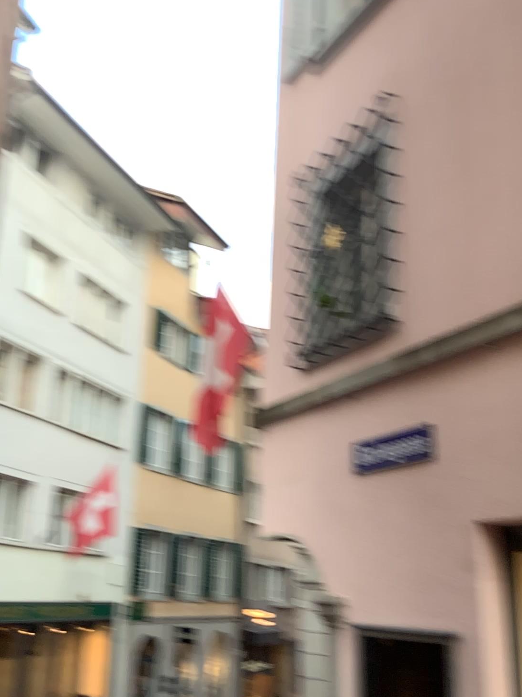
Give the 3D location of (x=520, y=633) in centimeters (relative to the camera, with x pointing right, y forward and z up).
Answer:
(134, 396, -148)

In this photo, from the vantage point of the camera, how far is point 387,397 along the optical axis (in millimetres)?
4850

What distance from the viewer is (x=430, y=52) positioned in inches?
200

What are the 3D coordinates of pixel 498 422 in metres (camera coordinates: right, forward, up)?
(1.21, 3.96, -0.38)

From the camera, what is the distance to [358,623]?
4.64 m

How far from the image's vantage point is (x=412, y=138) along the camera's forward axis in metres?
5.06

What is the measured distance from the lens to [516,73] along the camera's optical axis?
4.30m

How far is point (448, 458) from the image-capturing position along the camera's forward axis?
424 centimetres

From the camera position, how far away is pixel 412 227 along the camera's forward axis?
15.9ft

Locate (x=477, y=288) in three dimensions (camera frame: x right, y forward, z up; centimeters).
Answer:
(117, 425, 32)

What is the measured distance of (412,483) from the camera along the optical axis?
447cm

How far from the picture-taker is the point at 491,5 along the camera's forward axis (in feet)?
15.1
